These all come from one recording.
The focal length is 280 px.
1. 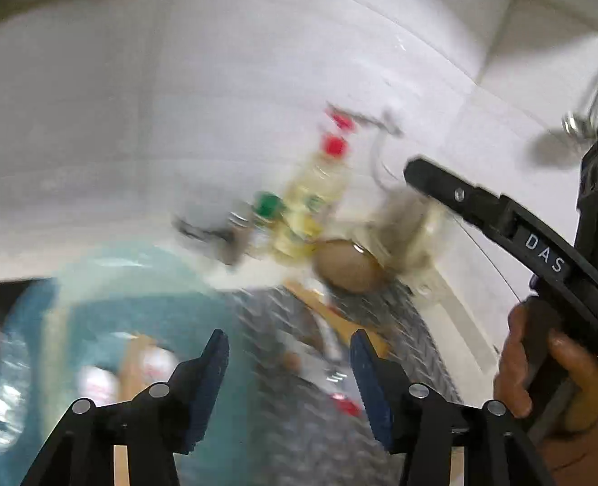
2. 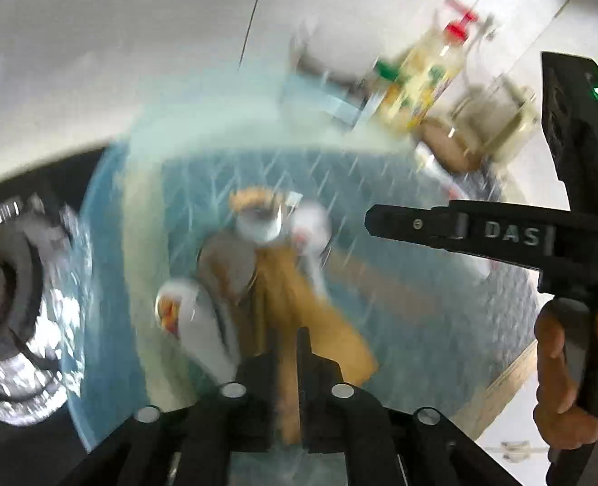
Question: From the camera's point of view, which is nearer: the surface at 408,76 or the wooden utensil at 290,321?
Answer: the wooden utensil at 290,321

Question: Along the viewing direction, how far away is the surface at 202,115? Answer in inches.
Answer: The camera is 12.3 in from the surface at 202,115.

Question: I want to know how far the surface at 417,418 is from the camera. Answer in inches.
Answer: About 2.4 in from the camera.

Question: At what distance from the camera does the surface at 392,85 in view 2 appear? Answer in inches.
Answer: The surface at 392,85 in view 2 sits about 14.0 in away.

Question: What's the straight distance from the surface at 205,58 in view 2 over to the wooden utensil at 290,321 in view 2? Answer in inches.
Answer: approx 13.0 in

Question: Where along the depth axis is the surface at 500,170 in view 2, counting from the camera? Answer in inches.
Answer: The surface at 500,170 in view 2 sits about 18.5 in away.

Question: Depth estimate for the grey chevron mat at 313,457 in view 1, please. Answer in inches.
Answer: The grey chevron mat at 313,457 in view 1 sits about 10.4 in away.

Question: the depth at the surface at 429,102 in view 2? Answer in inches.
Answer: It's 14.1 in away.

